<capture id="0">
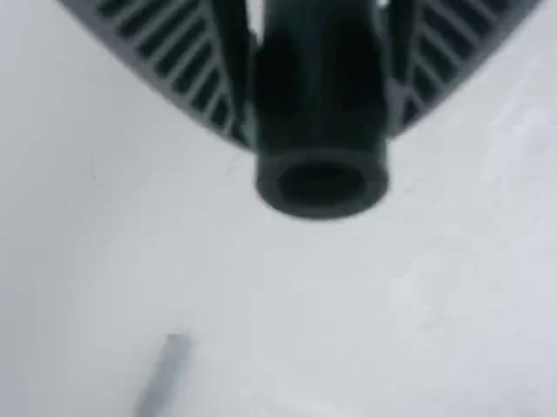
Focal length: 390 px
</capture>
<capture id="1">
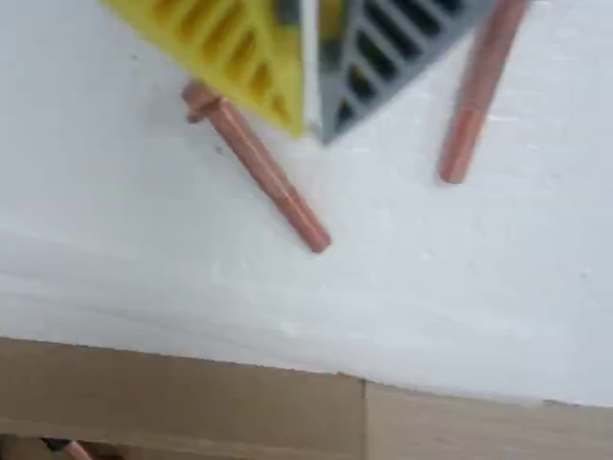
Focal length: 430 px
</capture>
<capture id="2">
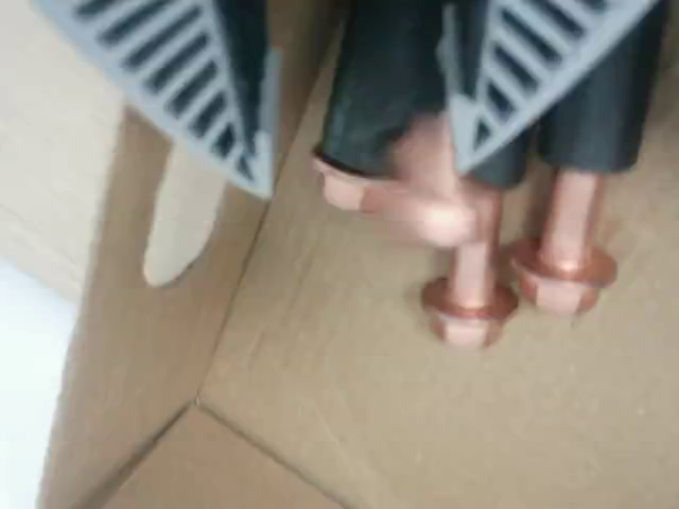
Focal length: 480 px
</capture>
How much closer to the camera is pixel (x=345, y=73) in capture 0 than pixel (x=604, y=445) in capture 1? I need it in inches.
6.0
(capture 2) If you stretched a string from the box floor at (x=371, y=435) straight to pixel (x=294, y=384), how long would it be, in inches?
1.2
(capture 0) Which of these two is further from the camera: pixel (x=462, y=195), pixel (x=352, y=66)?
pixel (x=462, y=195)
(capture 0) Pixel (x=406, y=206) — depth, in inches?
9.3
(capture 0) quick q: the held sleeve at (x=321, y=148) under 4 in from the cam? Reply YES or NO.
YES.
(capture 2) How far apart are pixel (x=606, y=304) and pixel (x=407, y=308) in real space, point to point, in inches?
2.1
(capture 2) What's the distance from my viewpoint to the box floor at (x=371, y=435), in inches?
6.1
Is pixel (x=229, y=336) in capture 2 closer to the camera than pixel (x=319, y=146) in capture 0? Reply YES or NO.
NO.
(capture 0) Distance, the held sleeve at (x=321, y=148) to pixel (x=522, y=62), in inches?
8.1
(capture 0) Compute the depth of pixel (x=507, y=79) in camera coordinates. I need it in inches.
8.6
